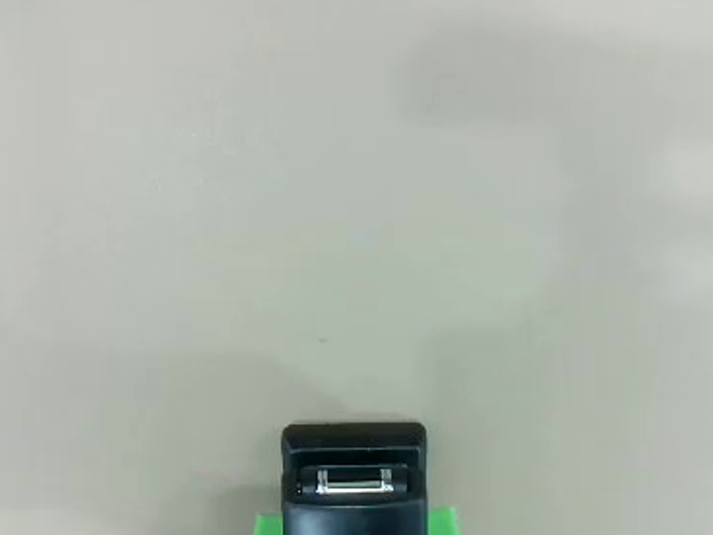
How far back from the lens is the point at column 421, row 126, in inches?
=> 5.6 inches.
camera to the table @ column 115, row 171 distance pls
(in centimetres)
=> 14.6 centimetres.
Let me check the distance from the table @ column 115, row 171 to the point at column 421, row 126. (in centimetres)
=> 6.5 centimetres.
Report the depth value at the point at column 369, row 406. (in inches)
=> 6.2 inches.
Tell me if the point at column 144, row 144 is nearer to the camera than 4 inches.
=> No.
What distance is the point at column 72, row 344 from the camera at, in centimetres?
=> 15.5 centimetres.
